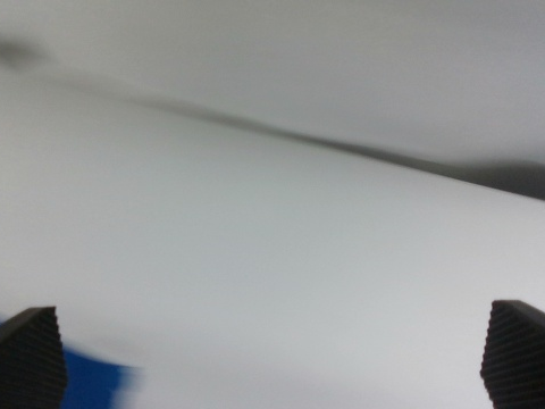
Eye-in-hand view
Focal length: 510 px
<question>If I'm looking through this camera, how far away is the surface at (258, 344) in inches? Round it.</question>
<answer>roughly 13 inches</answer>
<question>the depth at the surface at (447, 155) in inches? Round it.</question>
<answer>roughly 14 inches</answer>
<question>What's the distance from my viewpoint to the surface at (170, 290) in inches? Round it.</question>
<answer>roughly 14 inches</answer>
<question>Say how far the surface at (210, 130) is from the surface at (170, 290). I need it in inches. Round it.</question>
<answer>roughly 5 inches</answer>
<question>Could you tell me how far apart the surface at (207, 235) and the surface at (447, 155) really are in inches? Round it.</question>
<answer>roughly 7 inches</answer>
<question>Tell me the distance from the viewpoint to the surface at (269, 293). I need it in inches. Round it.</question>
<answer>roughly 13 inches</answer>
